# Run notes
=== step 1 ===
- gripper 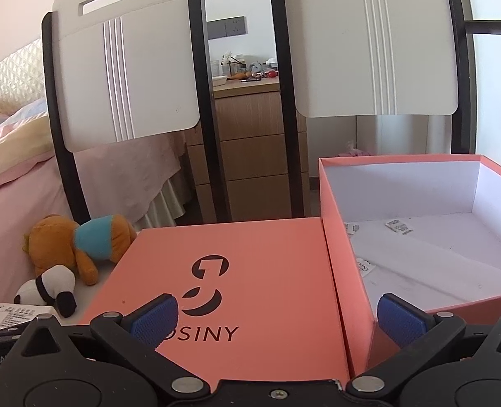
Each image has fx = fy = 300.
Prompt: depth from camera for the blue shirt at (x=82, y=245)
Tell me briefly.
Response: Close to 44.8 centimeters.

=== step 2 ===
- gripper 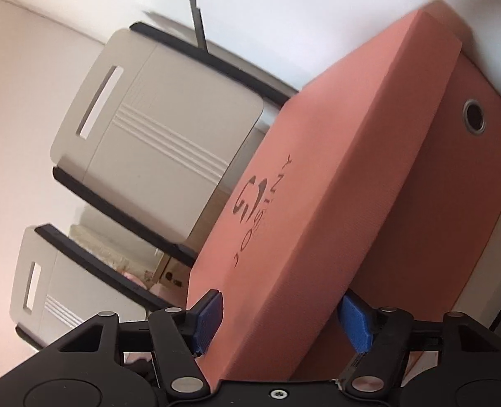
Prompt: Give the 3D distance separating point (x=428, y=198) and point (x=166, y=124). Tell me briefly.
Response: Best guess: 43.6 centimeters.

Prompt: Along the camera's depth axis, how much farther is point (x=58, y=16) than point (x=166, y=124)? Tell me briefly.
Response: Just about 50.1 centimeters.

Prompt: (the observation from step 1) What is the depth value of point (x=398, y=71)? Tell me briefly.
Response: 42.1 centimeters, roughly.

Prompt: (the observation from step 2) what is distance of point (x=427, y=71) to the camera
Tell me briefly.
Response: Depth: 10.8 centimeters.

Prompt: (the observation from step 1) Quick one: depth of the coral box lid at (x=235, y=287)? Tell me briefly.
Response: Maybe 34.5 centimeters.

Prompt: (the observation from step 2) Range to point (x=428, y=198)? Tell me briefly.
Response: Roughly 16.2 centimeters from the viewpoint.

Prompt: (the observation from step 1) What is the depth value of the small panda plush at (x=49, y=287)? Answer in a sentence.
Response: It's about 36.1 centimeters away.

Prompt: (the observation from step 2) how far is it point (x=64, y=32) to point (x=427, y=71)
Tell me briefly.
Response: ~171.1 centimeters

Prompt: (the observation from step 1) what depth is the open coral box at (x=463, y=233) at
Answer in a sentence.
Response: Its depth is about 41.1 centimeters.

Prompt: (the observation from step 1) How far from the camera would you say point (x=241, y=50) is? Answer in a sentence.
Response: The camera is 120.9 centimeters from point (x=241, y=50).

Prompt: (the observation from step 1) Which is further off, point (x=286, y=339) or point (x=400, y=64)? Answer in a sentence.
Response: It would be point (x=400, y=64).

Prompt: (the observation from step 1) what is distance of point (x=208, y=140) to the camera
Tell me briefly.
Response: Roughly 49.8 centimeters.

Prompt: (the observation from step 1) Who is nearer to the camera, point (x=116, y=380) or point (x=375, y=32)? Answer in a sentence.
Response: That's point (x=116, y=380).

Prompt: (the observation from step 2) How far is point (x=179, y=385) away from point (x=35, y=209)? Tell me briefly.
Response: Best guess: 167.6 centimeters.

